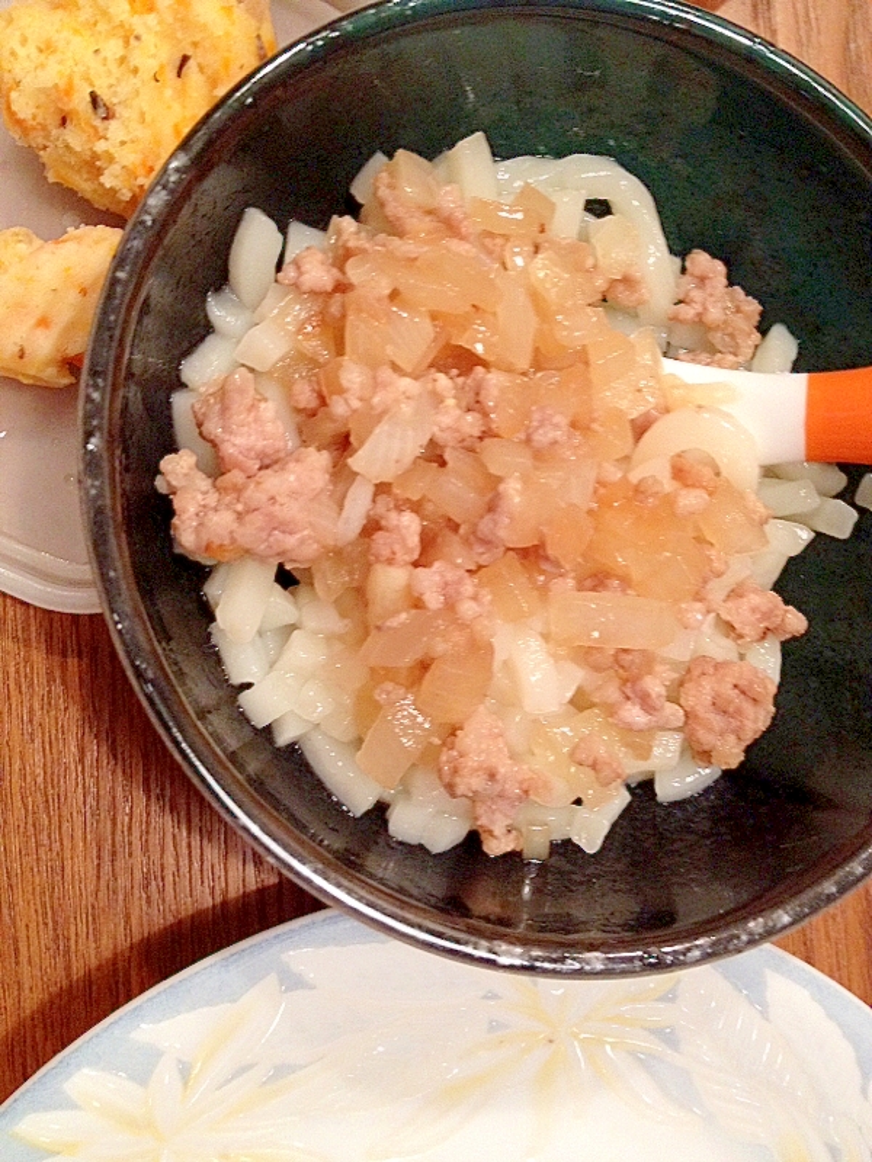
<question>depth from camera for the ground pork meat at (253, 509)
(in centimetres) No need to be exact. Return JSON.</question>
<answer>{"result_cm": 25}</answer>
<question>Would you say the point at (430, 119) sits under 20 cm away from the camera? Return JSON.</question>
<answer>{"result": false}</answer>
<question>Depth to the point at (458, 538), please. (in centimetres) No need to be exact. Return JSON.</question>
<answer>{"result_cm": 26}</answer>
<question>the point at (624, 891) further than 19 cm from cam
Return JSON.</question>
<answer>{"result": true}</answer>
